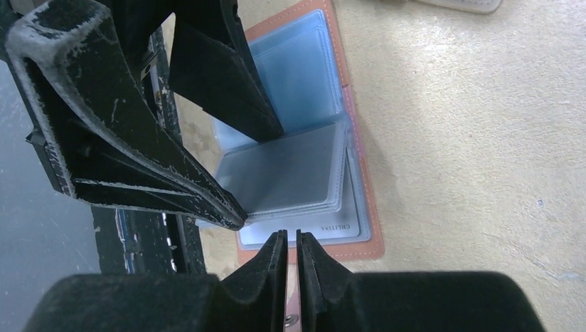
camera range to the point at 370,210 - 18 cm
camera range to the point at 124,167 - 13 cm
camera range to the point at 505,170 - 14 cm
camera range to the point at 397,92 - 17 cm
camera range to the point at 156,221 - 28 cm
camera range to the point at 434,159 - 16 cm
